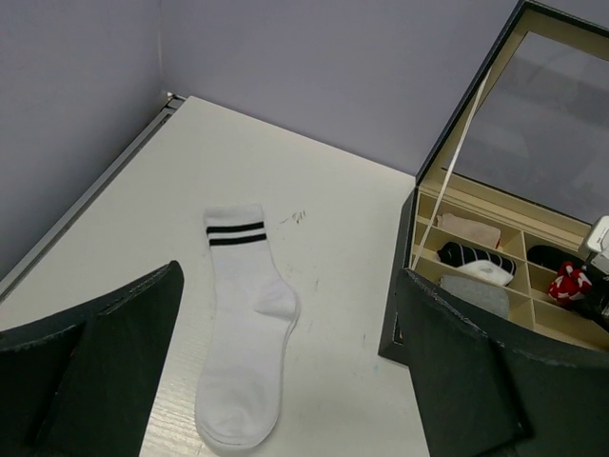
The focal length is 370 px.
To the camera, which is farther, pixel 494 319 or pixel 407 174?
pixel 407 174

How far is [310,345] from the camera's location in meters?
0.415

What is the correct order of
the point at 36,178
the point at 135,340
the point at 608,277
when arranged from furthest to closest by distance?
1. the point at 36,178
2. the point at 608,277
3. the point at 135,340

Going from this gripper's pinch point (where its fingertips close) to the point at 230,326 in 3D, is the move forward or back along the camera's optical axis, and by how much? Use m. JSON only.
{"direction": "forward", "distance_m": 0.251}

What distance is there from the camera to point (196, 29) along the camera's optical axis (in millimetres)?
550

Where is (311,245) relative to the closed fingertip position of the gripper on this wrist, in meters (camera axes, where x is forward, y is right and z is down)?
(0.346, 0.017, 0.001)

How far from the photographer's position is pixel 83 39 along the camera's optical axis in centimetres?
43.1

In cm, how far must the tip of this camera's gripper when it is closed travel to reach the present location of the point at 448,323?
7.0

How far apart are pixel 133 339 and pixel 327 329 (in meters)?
0.342

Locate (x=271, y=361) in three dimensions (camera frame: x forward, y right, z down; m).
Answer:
(0.389, -0.033, 0.136)

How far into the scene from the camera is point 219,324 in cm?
40.0

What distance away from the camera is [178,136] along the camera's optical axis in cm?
56.5

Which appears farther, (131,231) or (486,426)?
(131,231)

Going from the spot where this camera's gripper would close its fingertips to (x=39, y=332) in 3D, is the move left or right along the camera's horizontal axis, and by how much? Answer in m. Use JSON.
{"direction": "left", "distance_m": 0.051}

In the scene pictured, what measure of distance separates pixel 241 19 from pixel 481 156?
390 millimetres

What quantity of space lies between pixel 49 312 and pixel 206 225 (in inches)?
7.49

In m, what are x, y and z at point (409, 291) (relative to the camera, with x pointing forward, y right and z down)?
(0.131, 0.038, 0.021)

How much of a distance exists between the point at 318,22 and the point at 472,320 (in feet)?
1.651

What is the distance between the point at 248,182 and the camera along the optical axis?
53.8cm

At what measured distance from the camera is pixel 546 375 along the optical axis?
5.7cm

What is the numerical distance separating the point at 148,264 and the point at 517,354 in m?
0.425

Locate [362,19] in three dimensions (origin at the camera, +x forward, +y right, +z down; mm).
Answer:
(476, 76, -272)

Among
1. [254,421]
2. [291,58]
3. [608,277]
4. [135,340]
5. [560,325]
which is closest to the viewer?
[135,340]

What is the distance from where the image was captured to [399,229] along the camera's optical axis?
53.5cm

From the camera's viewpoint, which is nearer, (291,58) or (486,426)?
(486,426)

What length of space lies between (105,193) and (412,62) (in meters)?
0.440

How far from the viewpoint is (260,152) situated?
0.581 metres
